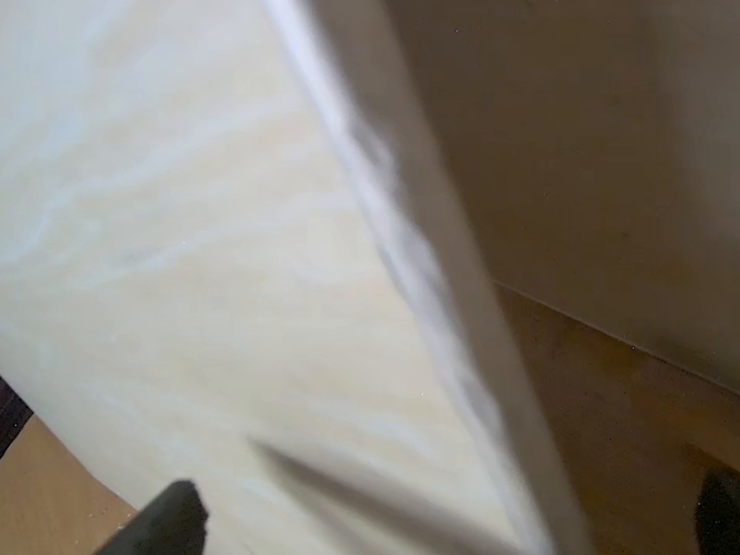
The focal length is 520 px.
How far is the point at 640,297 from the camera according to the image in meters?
0.199

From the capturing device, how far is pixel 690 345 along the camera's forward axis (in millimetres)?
193

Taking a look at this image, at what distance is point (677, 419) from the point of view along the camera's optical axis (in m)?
0.198

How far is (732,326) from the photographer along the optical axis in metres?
0.170

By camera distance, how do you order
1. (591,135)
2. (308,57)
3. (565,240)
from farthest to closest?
1. (565,240)
2. (591,135)
3. (308,57)

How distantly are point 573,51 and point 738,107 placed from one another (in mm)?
52

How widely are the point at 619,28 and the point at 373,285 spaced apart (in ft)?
0.433

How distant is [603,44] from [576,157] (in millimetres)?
44

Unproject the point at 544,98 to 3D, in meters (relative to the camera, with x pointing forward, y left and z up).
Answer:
(0.176, -0.063, 0.060)

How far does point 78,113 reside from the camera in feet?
0.209

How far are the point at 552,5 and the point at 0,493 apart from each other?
0.778 m

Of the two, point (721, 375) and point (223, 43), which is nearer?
point (223, 43)

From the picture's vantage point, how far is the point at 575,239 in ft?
0.683

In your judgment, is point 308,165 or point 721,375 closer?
point 308,165

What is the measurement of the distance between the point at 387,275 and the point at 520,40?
0.152 m

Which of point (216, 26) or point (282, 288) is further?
point (282, 288)

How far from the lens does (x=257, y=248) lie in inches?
2.29

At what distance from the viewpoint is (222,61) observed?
0.140 ft

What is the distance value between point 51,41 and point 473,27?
159 millimetres

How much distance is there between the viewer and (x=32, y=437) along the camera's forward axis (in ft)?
2.341

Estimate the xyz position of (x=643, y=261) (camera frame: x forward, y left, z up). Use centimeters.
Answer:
(18.5, -10.3, 0.6)

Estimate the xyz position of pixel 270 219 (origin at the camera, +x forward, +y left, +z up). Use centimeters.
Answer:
(5.3, 0.9, 0.6)

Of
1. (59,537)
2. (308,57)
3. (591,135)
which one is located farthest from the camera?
(59,537)
